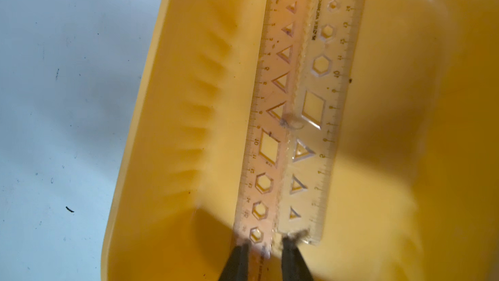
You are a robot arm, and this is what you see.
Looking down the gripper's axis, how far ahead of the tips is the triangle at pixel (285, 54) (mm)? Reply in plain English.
It's 97 mm.
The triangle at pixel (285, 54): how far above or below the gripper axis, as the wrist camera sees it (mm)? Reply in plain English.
Looks like 60 mm up.
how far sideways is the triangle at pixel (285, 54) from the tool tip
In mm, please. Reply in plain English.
Looks like 15 mm right.
